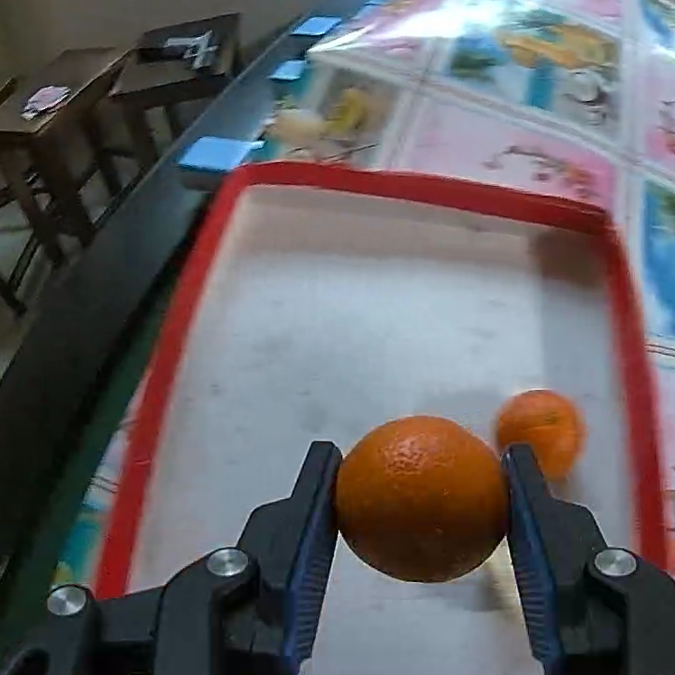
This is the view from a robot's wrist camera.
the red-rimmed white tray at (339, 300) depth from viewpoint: 25 cm
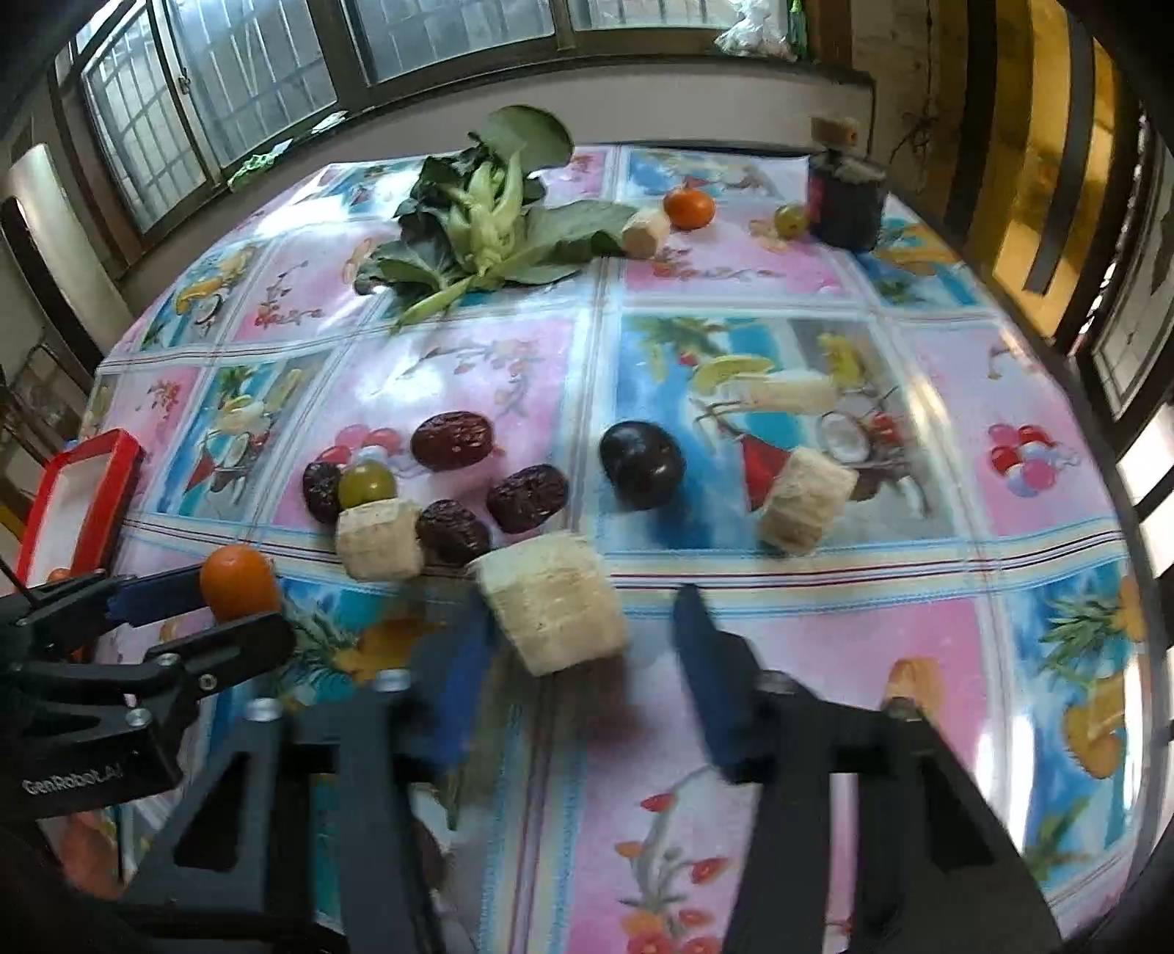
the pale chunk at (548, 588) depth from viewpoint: 10 cm
